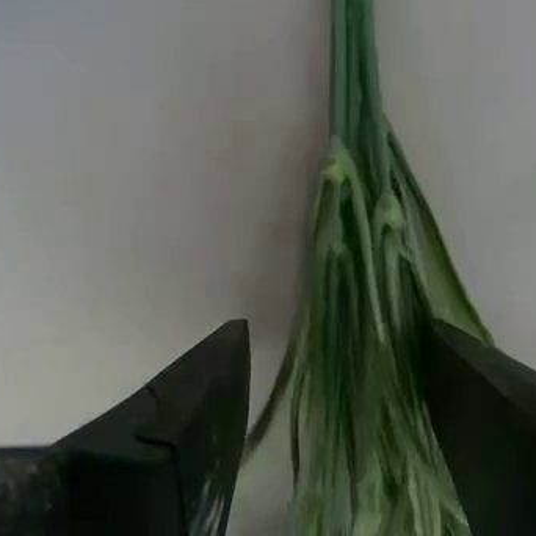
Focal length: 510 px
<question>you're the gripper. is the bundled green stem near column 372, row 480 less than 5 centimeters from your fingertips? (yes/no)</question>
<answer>Yes</answer>
